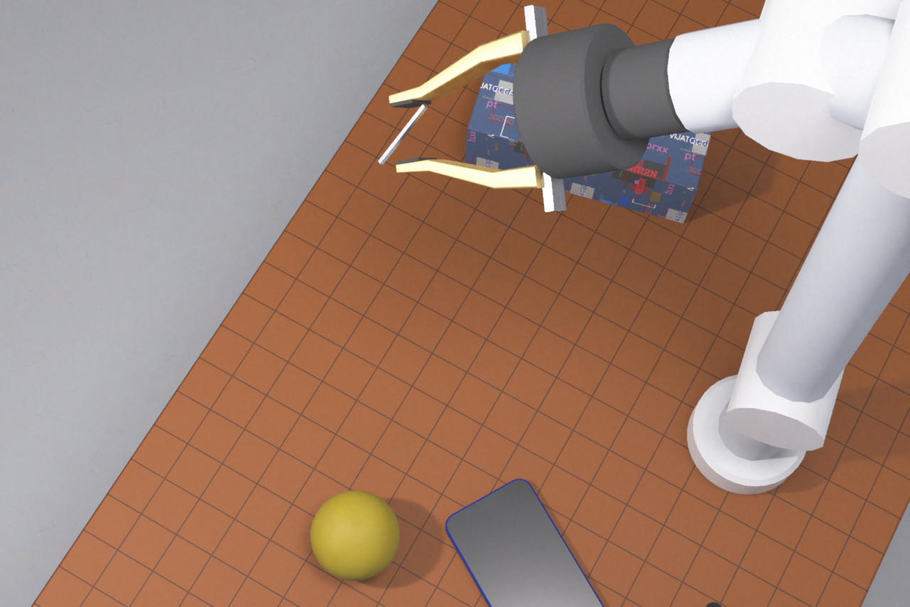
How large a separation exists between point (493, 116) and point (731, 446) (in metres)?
0.32

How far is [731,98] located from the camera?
711 millimetres

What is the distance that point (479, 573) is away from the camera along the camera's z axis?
1.08 meters

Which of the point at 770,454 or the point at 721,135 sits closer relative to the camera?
the point at 770,454

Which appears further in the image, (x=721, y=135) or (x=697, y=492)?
(x=721, y=135)

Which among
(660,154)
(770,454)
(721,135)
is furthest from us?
(721,135)

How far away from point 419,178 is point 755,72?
55.3cm

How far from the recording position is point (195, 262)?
1.83m

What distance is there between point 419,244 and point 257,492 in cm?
24.4

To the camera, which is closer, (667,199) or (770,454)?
(770,454)

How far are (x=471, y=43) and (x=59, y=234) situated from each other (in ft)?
2.63

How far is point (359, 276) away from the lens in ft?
3.86

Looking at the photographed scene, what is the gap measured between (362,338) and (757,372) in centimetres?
33.9

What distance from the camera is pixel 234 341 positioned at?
1.15 m

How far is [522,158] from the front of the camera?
117.2 cm

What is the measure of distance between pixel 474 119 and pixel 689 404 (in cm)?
28.7

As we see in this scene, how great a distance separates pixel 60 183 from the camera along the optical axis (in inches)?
73.66

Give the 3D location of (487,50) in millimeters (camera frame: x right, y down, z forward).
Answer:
(18, -142, 803)

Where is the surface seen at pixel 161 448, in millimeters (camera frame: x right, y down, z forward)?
(-231, 114, 1121)

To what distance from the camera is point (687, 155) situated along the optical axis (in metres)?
1.15

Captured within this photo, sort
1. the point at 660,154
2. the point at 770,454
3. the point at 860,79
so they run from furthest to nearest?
the point at 660,154 → the point at 770,454 → the point at 860,79

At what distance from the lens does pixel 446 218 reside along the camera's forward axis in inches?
47.11

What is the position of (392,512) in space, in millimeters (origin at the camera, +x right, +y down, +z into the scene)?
(-47, 155, 1061)
